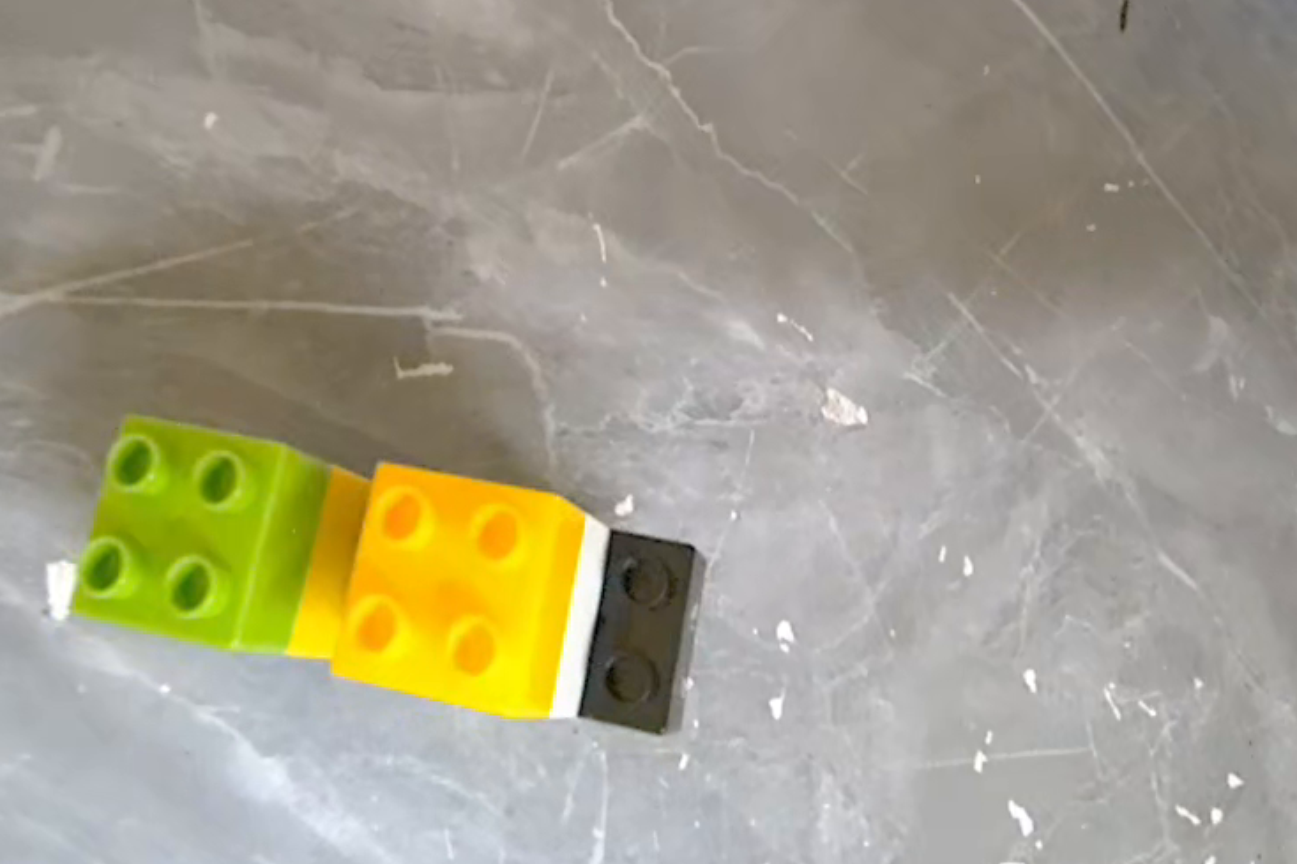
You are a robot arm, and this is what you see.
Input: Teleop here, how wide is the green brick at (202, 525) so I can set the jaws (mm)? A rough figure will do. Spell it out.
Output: Thirty-five millimetres.
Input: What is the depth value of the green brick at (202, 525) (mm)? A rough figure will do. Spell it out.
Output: One hundred ninety millimetres.
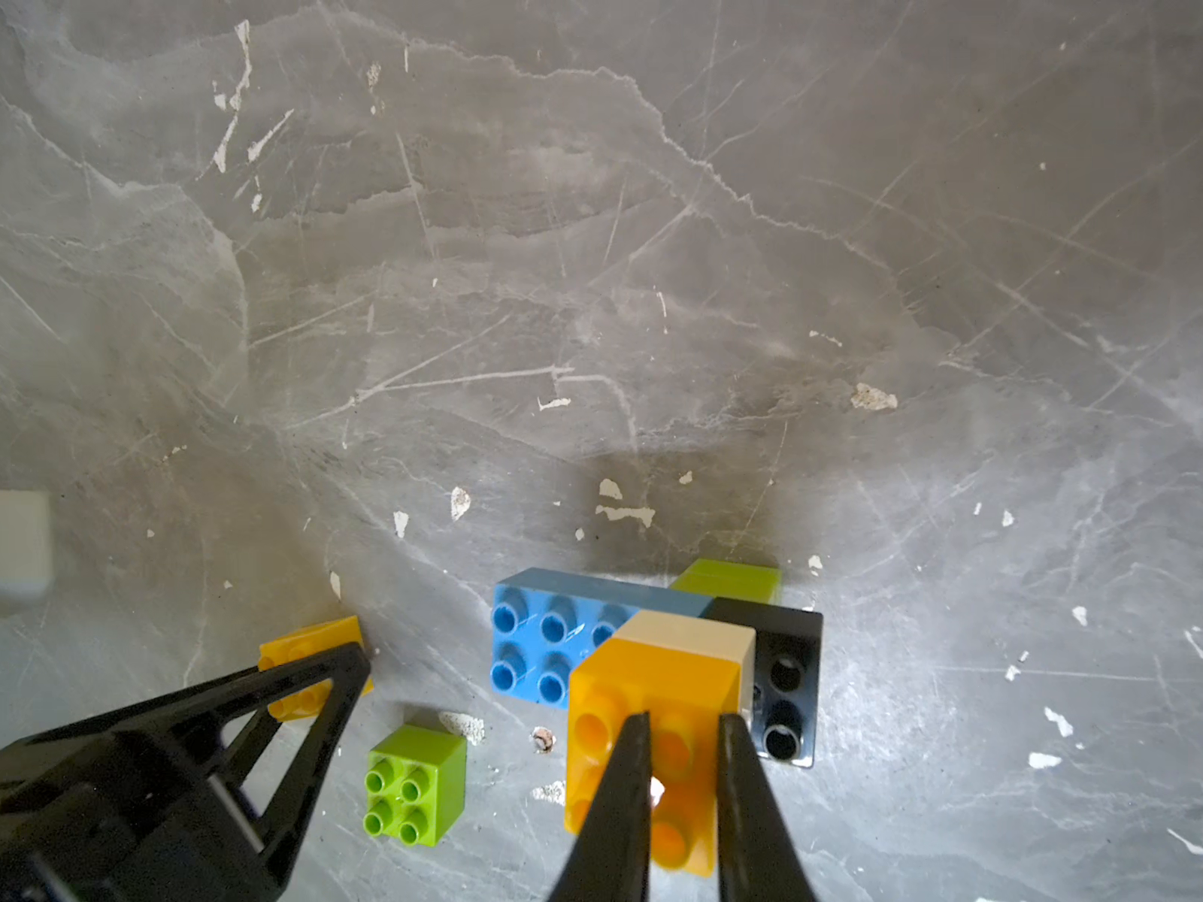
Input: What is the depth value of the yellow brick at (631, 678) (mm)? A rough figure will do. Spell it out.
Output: Eighty-nine millimetres.
